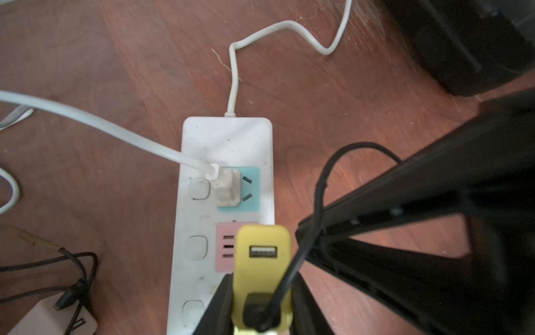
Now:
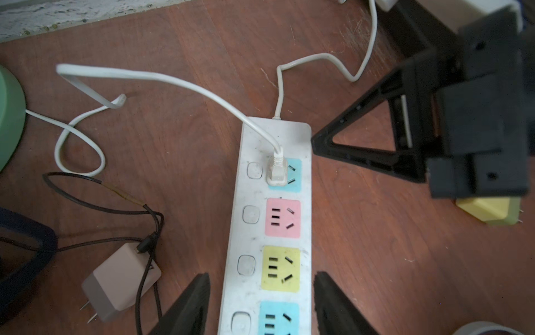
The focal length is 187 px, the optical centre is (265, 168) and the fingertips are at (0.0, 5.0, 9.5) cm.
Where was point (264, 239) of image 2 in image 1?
[215, 277]
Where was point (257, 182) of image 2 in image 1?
[203, 204]
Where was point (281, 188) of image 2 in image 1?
[234, 208]
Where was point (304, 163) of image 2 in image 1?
[263, 171]
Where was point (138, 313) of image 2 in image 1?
out of view
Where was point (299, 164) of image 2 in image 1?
[256, 173]
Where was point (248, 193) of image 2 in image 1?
[192, 220]
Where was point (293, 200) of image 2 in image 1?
[250, 222]
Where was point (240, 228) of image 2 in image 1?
[184, 266]
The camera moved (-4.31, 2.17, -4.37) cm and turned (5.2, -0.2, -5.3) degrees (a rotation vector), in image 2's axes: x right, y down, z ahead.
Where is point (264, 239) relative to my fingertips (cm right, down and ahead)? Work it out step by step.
Same point in image 1: (215, 277)
Lens distortion: small
Without the rotation = (215, 277) rotated by (-5.2, 0.2, 5.3) degrees = (202, 295)
Shift in x = 202 - 264 = -62 px
Pixels from centre = 202 - 265 = -63 px
Depth = (focal length × move right - pixels from centre × move ahead) / shift = (187 × (-4.31) - (-63) × (-4.37)) / (-62) = (-805.97 - 275.31) / (-62) = -1081.28 / (-62) = 17.4 cm
Right of the camera ≈ 0.0 cm
Down from the camera ≈ 6.2 cm
Offset = (right, down, depth) - fingertips = (0.0, 6.2, 17.4) - (0.0, 5.0, 9.5) = (0.0, 1.2, 7.9) cm
Between the fingers? no
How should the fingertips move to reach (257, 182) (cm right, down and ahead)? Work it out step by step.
Same point in image 1: (203, 204)
Lens distortion: small
Without the rotation = (203, 204) rotated by (-5.2, 0.2, 5.3) degrees = (199, 216)
Shift in x = 199 - 257 = -58 px
Pixels from centre = 199 - 265 = -66 px
Depth = (focal length × move right - pixels from centre × move ahead) / shift = (187 × (-4.31) - (-66) × (-4.37)) / (-58) = (-805.97 - 288.42) / (-58) = -1094.39 / (-58) = 18.9 cm
Right of the camera = (x - centre x) × depth / focal length = (257 - 265) × 18.9 / 187 = -0.8 cm
Down from the camera = (y - centre y) × depth / focal length = (182 - 168) × 18.9 / 187 = 1.4 cm
Offset = (right, down, depth) - fingertips = (-0.8, 1.4, 18.9) - (0.0, 5.0, 9.5) = (-0.8, -3.6, 9.4) cm
Between the fingers? no
